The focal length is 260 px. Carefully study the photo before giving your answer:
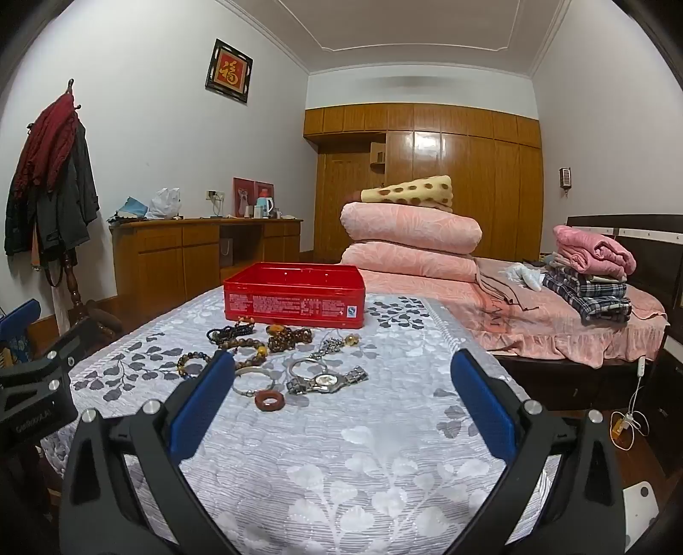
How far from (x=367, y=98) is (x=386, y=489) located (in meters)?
4.23

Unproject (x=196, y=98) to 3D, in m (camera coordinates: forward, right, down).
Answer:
(1.735, -1.386, -1.710)

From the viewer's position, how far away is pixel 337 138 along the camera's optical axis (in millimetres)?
3692

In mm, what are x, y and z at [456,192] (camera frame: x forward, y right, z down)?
(3117, 1491, -1159)

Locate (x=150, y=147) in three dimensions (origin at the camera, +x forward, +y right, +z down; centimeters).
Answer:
(147.9, -155.3, -107.4)

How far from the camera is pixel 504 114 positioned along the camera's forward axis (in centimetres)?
262.7

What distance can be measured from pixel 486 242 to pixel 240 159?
3219 millimetres

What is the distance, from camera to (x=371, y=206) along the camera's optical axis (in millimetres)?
1173

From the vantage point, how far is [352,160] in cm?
395.5

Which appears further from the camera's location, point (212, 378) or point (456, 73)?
point (456, 73)

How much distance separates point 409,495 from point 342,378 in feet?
0.53

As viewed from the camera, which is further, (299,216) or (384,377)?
(299,216)

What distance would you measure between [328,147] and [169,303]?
3630mm

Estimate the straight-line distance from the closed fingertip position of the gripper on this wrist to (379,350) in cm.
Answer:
24.5

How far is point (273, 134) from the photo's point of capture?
9.771 ft

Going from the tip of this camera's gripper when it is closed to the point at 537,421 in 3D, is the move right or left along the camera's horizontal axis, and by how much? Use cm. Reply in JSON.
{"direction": "right", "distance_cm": 5.5}

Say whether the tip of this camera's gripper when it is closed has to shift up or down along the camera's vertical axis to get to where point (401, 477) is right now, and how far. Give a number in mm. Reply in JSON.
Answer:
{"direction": "down", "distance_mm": 108}

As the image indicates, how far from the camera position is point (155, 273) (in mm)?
1384

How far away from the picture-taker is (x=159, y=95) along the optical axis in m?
1.36

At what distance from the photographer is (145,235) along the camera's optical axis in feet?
4.19

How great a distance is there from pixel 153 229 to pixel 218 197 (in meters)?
1.15

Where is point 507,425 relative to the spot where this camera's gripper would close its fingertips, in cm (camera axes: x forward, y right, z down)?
(-7.1, 4.8, 0.7)

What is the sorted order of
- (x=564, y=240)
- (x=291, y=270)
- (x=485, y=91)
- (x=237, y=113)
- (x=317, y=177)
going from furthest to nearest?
(x=317, y=177) → (x=485, y=91) → (x=237, y=113) → (x=564, y=240) → (x=291, y=270)

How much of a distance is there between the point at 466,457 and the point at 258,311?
37.0cm

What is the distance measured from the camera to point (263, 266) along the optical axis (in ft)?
2.07

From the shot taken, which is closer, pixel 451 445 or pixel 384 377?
pixel 451 445

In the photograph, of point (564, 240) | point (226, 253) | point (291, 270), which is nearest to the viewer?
point (291, 270)
